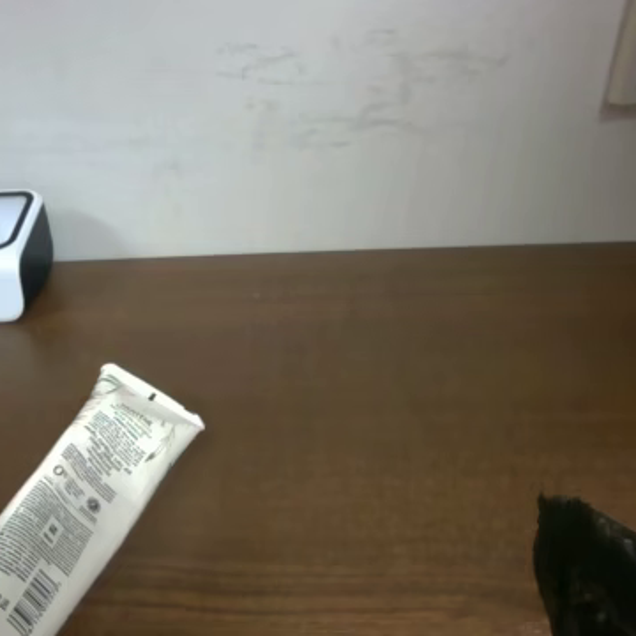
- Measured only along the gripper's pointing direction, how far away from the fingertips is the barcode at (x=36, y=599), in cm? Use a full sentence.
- Counting only the direction the gripper points, the barcode at (x=36, y=599) is ahead of the jaw tips by 9.6 centimetres.
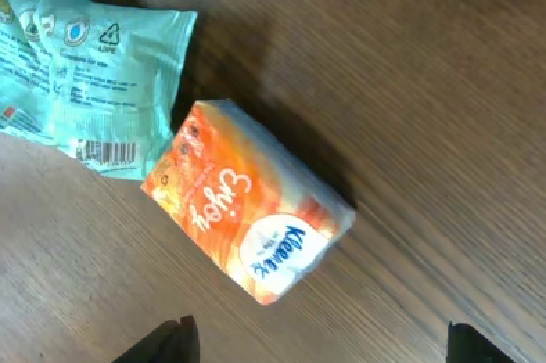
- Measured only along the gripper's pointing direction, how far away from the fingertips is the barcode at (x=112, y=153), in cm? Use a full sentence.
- Counting only the direction the gripper points, the barcode at (x=112, y=153) is ahead of the jaw tips by 10.0 centimetres.
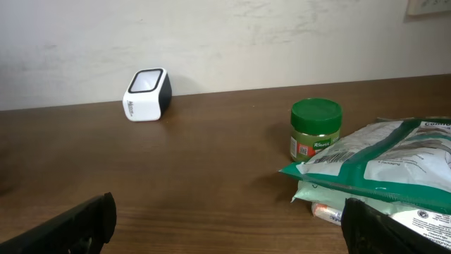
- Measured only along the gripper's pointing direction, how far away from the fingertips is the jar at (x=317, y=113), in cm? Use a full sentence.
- Counting only the direction the gripper points, the jar at (x=317, y=113) is ahead of the jaw tips by 21.3 centimetres.
